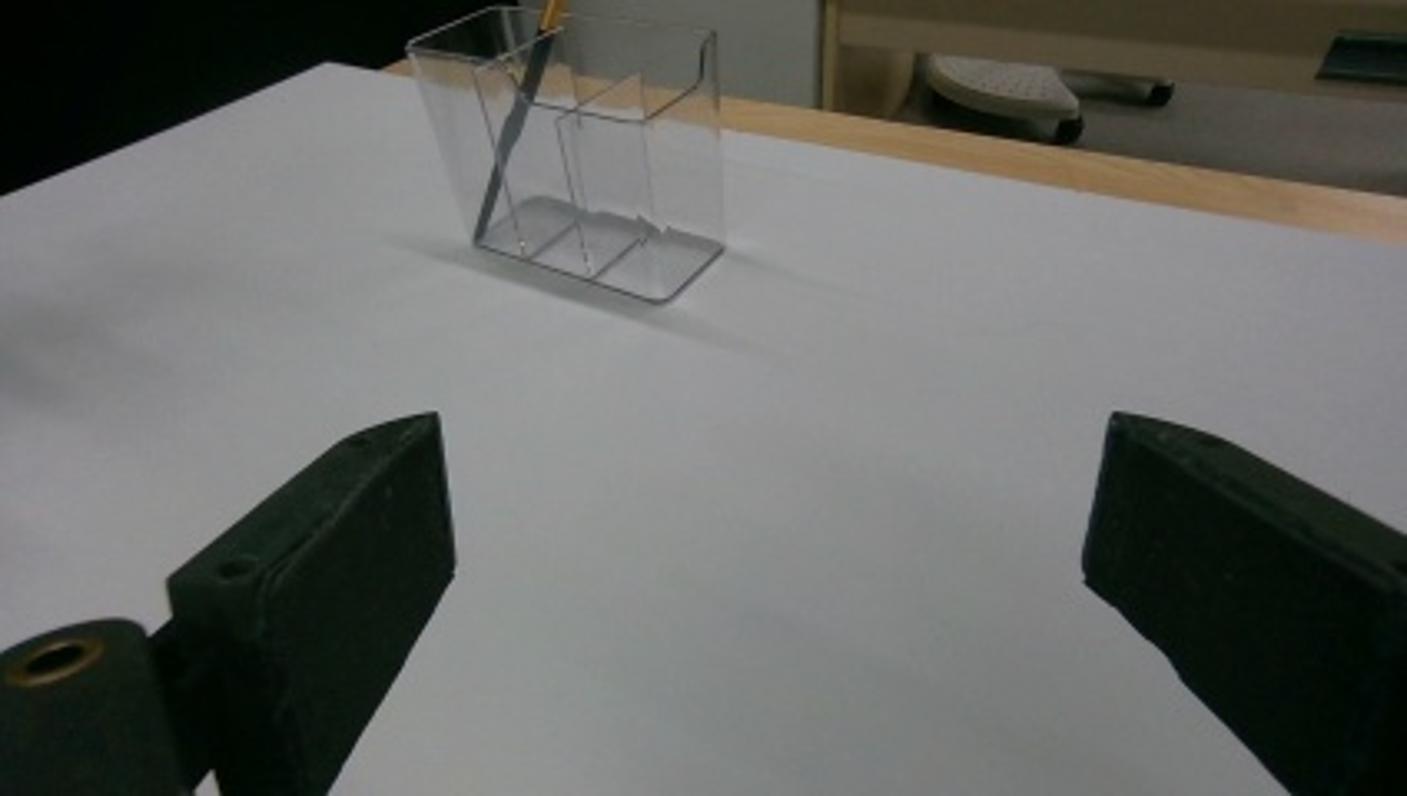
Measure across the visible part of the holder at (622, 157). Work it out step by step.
Actual size ~ 13.2 cm
Opposite edges: (446, 160), (722, 150)
Size in the image = sqrt((722 - 446)**2 + (160 - 150)**2) = 276 px
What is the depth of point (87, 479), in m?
0.27
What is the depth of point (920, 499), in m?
0.24
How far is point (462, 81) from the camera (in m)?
0.30
